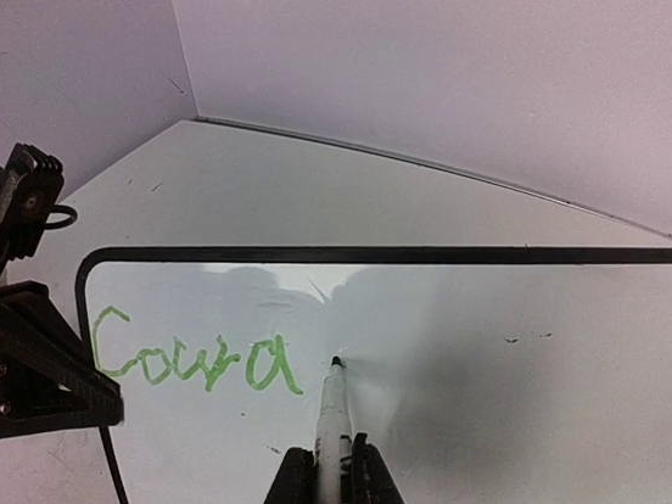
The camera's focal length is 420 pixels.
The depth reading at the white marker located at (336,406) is 11 cm.
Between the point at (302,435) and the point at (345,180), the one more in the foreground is the point at (302,435).
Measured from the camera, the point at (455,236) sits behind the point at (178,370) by 28 cm.
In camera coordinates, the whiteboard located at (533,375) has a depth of 13 cm.
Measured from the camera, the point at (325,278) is 14 cm away.
